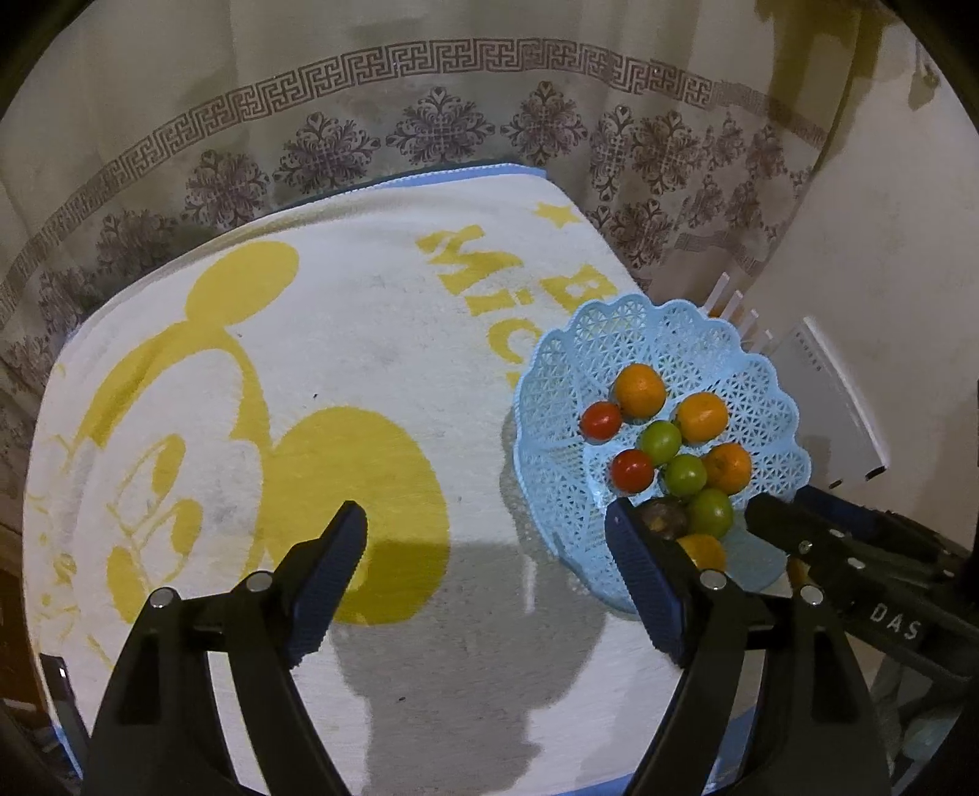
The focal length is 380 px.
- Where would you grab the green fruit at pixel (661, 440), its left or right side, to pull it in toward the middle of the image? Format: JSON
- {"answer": "left"}
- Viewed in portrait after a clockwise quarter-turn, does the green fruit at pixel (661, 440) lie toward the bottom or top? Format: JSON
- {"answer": "bottom"}
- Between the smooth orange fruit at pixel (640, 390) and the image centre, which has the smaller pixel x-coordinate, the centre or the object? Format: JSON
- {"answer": "the centre"}
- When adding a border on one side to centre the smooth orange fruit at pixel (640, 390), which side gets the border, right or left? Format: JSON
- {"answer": "right"}
